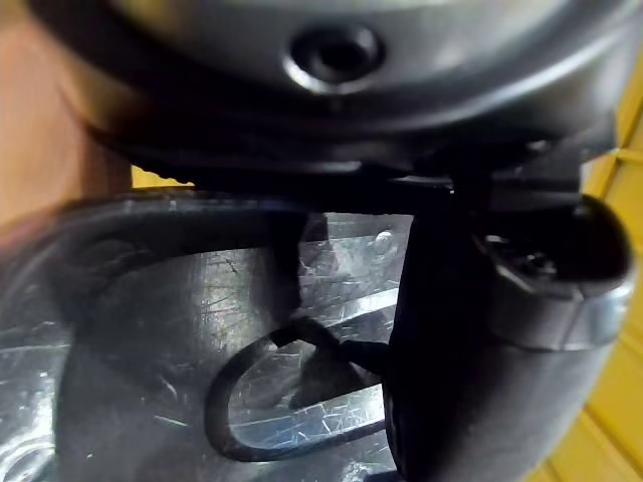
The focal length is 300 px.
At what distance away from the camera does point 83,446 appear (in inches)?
3.46

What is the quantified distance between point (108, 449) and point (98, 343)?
1.46 inches

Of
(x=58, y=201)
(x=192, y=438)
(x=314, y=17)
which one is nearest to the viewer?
(x=314, y=17)

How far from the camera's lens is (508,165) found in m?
0.05

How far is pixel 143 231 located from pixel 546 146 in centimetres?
8.7

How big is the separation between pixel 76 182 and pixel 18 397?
0.193 ft

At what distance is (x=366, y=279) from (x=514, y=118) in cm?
6.9

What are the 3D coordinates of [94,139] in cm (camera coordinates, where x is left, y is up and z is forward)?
(5.0, 2.5, 6.3)

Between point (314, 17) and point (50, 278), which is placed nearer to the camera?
point (314, 17)

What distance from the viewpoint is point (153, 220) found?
0.243 ft

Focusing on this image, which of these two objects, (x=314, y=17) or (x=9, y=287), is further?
(x=9, y=287)

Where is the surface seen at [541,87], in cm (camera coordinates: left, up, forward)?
(-2.8, 2.3, 4.0)

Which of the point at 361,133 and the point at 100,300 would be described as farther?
the point at 100,300

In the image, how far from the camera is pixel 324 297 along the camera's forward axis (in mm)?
103

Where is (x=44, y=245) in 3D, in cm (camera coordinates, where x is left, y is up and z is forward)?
(6.4, 0.2, 6.6)

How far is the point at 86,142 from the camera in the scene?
0.06 m

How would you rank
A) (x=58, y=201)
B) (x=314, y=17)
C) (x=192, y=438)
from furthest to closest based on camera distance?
(x=192, y=438) > (x=58, y=201) > (x=314, y=17)

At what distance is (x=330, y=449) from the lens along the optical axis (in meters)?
0.12

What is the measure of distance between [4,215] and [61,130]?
2.2 cm

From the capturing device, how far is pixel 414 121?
0.04 m

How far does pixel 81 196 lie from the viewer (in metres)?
0.07

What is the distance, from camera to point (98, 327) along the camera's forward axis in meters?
0.08

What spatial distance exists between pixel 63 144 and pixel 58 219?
0.02m
